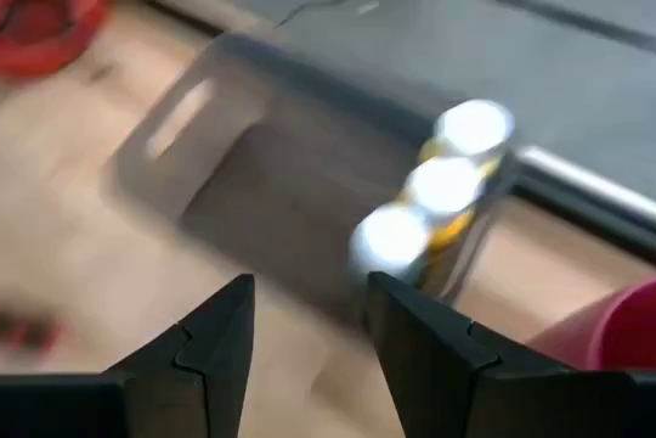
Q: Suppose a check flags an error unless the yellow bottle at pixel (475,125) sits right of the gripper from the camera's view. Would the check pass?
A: yes
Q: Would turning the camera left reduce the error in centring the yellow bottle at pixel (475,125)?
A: no
